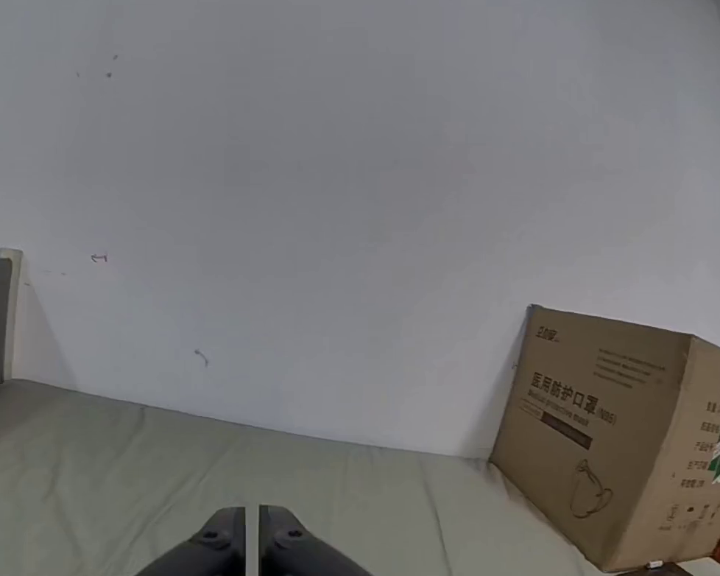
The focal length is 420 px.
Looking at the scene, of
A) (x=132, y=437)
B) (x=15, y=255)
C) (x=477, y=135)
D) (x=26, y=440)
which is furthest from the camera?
(x=477, y=135)

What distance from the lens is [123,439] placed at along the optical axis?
30.07 inches

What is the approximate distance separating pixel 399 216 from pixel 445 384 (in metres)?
0.499

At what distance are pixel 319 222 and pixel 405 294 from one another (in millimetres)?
306

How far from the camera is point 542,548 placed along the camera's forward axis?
729mm

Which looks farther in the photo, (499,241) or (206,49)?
(499,241)

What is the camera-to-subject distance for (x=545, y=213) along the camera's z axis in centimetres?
126.8

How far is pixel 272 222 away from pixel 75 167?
1.935 ft

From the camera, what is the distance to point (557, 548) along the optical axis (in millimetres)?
735

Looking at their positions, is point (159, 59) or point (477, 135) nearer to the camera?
point (159, 59)

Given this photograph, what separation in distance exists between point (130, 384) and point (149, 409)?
0.095 meters

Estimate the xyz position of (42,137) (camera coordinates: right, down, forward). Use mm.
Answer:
(-881, -480, 928)

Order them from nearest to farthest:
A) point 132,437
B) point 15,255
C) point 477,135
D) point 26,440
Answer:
point 26,440 < point 132,437 < point 15,255 < point 477,135

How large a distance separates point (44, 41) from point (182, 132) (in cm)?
60.6

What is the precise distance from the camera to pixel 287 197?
1095 millimetres

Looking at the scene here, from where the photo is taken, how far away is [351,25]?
112.1 centimetres

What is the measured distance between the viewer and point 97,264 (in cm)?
98.2

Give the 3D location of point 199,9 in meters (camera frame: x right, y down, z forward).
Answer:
(-0.415, -0.853, 1.022)

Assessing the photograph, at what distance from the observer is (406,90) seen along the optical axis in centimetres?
115.9

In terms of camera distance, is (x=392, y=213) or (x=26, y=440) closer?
(x=26, y=440)

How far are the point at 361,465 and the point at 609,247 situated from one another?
110.1 centimetres

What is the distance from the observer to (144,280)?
39.96 inches

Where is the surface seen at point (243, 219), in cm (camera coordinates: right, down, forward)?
(-30.1, -18.4, 107.1)
